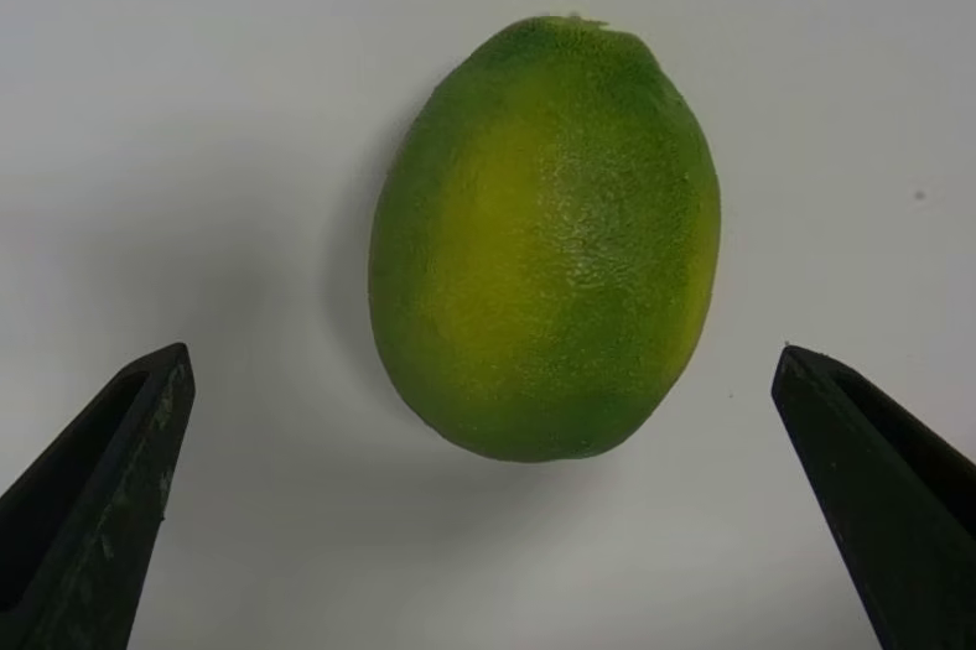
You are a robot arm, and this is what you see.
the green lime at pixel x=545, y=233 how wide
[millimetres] Approx. 62 millimetres.
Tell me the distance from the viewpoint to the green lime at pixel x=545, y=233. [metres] Approx. 0.129 metres.
